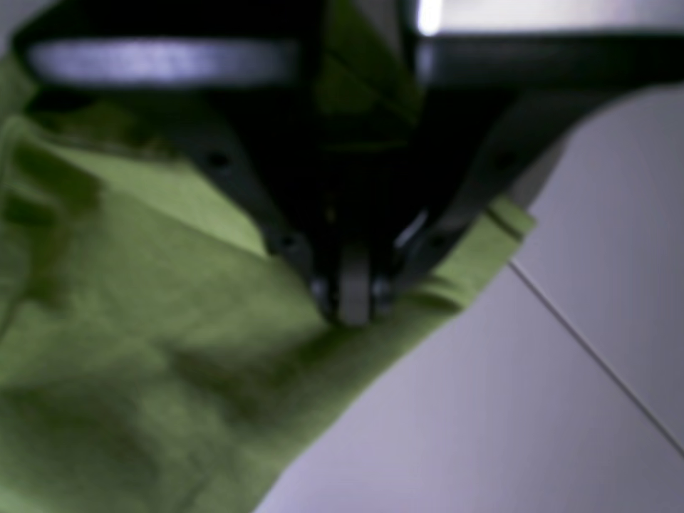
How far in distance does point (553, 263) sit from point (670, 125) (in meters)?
0.05

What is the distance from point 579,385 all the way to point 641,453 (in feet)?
0.10

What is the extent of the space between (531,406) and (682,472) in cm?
5.5

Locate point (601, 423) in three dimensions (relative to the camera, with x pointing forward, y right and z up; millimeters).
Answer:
(118, 83, -53)

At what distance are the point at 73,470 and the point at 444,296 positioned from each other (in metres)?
0.13

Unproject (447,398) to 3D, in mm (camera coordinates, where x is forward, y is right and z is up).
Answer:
(120, 34, -47)

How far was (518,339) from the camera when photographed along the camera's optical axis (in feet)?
0.38

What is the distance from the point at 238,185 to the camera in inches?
2.73

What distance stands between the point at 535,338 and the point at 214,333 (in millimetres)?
103

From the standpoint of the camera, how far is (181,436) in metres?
0.12

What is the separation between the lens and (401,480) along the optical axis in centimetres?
12.3

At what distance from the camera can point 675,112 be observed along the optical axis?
0.358 feet

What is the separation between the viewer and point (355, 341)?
4.66 inches

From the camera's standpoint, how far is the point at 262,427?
12.2 centimetres

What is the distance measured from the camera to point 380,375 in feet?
0.39

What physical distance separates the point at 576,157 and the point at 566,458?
95mm

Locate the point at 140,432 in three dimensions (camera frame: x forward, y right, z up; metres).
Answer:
(0.126, -0.064, -0.056)

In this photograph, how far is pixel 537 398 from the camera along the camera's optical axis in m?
0.12
